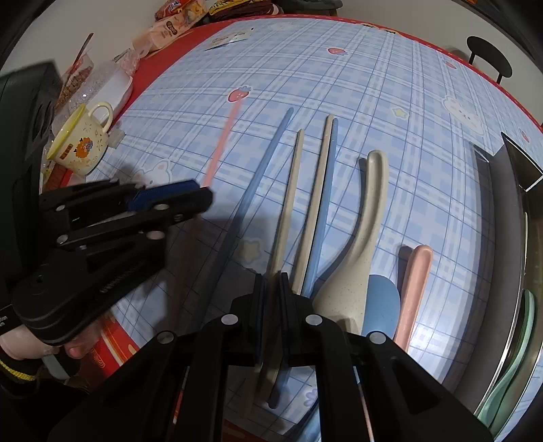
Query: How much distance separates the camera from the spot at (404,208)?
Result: 0.127 m.
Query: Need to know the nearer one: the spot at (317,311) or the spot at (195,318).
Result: The spot at (317,311).
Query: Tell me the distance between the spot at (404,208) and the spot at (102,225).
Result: 0.184 m.
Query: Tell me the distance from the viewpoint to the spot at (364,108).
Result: 0.161 m.
